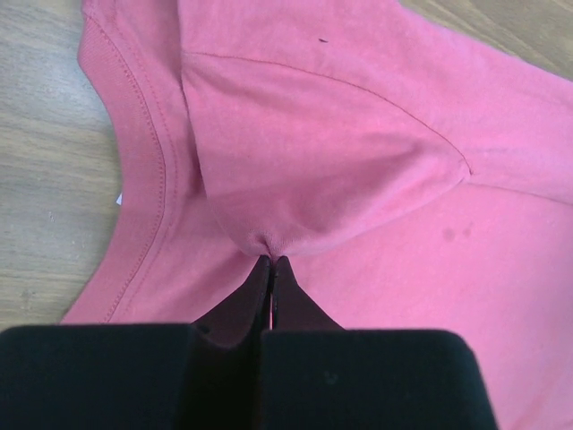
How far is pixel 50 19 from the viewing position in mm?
164

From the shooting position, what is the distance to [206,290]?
0.222 meters

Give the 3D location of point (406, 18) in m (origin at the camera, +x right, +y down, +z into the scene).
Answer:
(0.074, -0.125, 0.217)

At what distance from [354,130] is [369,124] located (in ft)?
0.037

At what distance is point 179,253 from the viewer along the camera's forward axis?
0.212m

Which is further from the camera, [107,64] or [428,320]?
[428,320]

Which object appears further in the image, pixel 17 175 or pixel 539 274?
pixel 539 274

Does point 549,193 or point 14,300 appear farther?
point 549,193

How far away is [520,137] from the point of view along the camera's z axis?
0.941 ft

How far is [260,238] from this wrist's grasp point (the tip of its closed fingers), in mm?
48

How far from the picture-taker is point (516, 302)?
349mm

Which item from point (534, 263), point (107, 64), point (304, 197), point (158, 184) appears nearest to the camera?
point (107, 64)

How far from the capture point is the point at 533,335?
37.5 centimetres

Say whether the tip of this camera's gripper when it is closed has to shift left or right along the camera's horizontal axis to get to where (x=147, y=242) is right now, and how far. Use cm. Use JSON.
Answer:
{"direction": "left", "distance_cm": 7.5}

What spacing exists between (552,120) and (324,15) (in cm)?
23.2

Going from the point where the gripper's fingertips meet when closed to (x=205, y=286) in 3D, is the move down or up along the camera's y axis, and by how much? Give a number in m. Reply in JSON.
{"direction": "down", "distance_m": 0.023}

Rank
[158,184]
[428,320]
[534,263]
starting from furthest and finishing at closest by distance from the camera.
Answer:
[534,263] → [428,320] → [158,184]

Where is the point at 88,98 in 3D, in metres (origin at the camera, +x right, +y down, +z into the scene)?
(-0.102, -0.062, 0.177)

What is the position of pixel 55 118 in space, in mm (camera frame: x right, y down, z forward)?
(-117, -51, 174)

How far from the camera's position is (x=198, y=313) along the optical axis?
0.732ft

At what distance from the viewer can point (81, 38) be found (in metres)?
0.166

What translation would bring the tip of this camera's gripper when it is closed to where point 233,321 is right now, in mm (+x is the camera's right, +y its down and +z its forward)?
(-6, 5, -69)

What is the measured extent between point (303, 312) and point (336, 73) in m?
0.169

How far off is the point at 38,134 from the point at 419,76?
229mm

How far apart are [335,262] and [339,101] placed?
111 millimetres

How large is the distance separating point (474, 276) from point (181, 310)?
0.256m

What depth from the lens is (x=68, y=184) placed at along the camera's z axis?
0.183 metres
